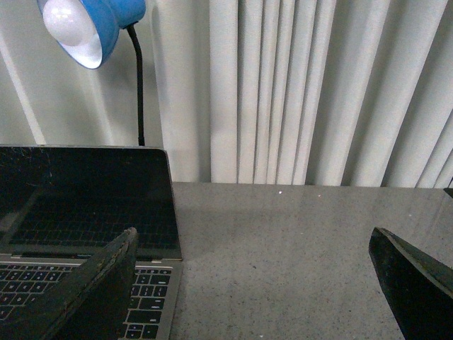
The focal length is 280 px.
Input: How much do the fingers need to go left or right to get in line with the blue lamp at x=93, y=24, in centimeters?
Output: left by 17.5 cm
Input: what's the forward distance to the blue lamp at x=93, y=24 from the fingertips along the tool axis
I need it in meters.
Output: 0.317 m
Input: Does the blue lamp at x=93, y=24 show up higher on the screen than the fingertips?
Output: yes
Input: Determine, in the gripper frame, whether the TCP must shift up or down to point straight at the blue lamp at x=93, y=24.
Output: up
